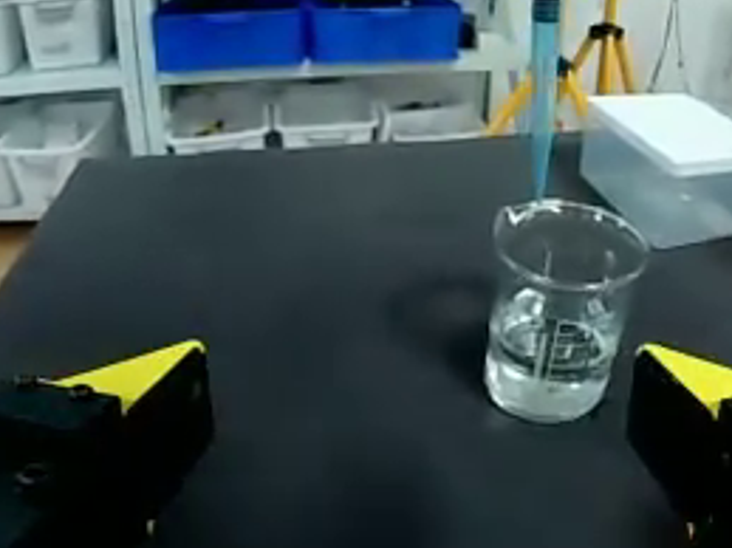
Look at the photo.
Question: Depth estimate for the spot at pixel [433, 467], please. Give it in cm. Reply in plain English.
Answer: It's about 23.9 cm away.

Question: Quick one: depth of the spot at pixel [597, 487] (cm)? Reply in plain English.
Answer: The spot at pixel [597, 487] sits about 22.2 cm away.

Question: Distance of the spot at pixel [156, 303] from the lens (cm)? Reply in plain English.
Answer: Roughly 32.8 cm.

